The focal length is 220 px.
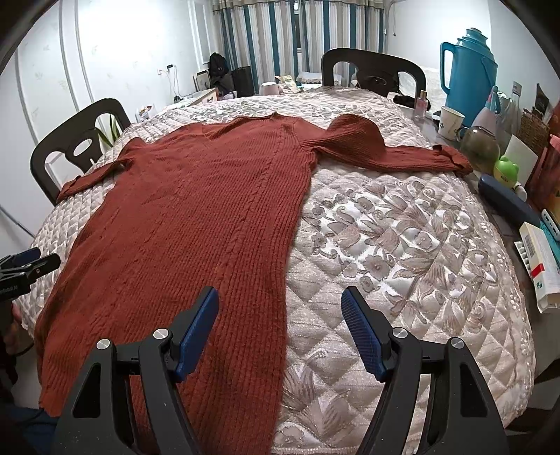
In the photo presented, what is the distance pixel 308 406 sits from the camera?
0.100 metres

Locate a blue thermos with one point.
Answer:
[467, 70]

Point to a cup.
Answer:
[450, 123]

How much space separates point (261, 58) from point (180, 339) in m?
4.181

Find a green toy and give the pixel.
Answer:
(506,172)

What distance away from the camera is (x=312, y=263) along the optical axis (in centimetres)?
17.0

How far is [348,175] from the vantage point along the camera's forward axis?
24.5 cm

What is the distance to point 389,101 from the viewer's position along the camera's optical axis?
1.522 feet

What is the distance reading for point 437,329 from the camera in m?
0.118

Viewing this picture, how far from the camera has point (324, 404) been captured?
3.91 inches

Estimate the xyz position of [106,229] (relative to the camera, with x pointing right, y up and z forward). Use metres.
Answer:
(-0.217, 0.009, 0.207)

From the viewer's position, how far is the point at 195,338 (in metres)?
0.078

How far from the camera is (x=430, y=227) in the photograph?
18.1cm

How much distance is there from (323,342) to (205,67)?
3.855 metres

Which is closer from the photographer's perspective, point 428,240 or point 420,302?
point 420,302

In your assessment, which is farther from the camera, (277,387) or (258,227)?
(258,227)

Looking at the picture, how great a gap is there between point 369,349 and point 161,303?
147 millimetres

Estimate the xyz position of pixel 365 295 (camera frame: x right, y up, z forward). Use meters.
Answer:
(0.065, -0.044, 0.147)

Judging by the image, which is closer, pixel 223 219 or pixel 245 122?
pixel 223 219

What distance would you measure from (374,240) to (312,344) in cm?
10.6
